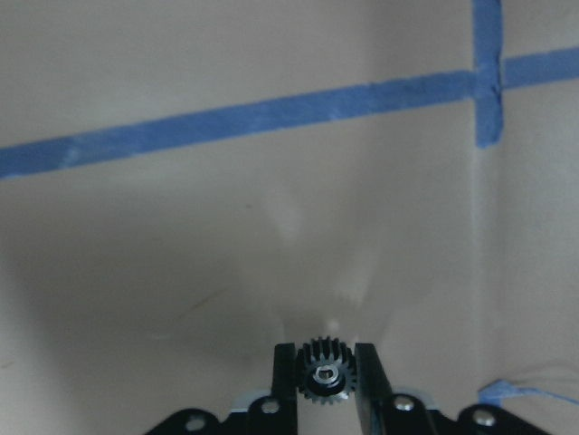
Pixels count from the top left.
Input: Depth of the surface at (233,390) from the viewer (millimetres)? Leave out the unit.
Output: 173
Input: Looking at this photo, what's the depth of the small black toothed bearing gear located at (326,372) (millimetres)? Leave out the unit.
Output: 151
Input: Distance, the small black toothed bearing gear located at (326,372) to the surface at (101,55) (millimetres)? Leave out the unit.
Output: 129
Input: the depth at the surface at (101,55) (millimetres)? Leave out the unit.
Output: 130
